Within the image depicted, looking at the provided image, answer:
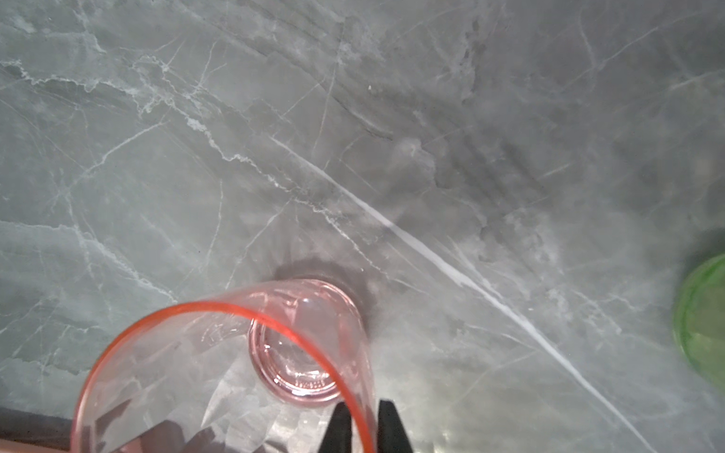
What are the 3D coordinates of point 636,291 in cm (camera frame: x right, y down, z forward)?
(13.2, 3.0, 15.3)

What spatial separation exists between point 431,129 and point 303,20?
0.279 ft

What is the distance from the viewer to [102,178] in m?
0.18

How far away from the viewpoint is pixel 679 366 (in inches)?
5.99

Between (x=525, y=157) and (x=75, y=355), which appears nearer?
(x=525, y=157)

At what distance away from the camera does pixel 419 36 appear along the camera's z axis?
16.1 cm

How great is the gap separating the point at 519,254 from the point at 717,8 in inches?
5.33

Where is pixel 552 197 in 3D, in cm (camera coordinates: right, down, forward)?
(9.3, -1.3, 15.6)

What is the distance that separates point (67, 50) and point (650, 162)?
310 mm

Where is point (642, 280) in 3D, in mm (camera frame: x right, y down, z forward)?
(135, 25, 153)

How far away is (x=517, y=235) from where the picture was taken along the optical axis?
15.8cm

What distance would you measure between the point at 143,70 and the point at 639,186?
261mm

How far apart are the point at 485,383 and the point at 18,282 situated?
0.27m

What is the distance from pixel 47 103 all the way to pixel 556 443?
0.33 m

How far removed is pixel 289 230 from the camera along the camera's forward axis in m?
0.17

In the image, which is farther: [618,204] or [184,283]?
[184,283]

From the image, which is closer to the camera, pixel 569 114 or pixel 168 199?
pixel 569 114

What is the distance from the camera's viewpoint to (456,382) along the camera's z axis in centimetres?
16.3

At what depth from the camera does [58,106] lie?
0.596 feet

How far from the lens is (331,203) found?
167mm

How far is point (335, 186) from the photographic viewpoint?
0.17 meters
